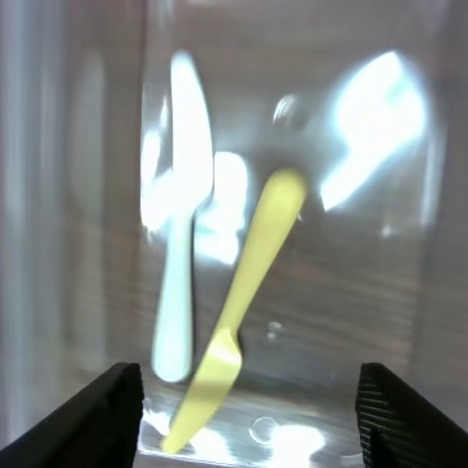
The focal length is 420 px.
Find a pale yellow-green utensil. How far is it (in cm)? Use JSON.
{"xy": [285, 190], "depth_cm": 21.9}
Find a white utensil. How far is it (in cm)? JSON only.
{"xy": [191, 128], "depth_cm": 21.9}
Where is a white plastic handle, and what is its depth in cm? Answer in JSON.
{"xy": [174, 313], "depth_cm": 23.5}
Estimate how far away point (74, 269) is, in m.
0.238
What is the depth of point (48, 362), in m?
0.247
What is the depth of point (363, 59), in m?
0.209
